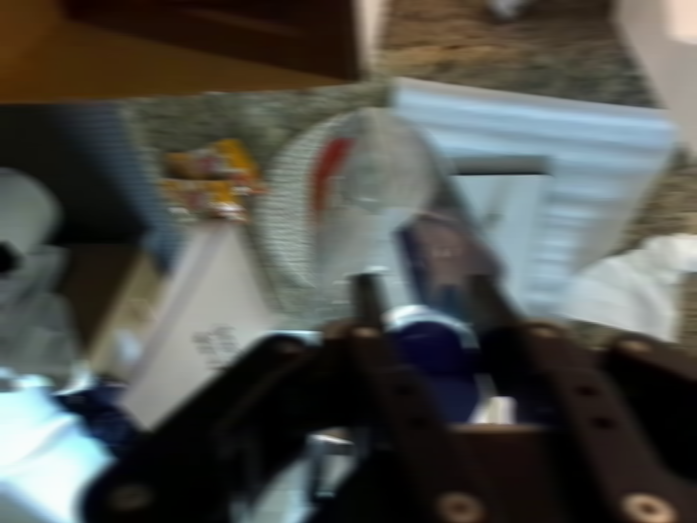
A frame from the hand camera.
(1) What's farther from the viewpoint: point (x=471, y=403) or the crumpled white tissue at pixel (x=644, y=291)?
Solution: The crumpled white tissue at pixel (x=644, y=291).
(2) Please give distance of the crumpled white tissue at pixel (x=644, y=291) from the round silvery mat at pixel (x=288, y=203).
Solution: Roughly 516 mm.
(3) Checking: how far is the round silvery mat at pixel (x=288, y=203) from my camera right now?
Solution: Roughly 738 mm.
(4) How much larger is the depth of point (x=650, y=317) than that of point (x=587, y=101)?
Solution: Roughly 178 mm.
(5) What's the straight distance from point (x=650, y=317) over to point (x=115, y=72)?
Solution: Roughly 758 mm.
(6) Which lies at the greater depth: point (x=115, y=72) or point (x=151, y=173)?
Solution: Point (x=151, y=173).
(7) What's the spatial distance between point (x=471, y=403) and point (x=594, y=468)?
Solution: Roughly 68 mm.
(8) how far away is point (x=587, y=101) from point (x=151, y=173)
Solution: Roughly 558 mm.
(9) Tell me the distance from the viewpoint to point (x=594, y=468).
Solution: Roughly 78 mm.
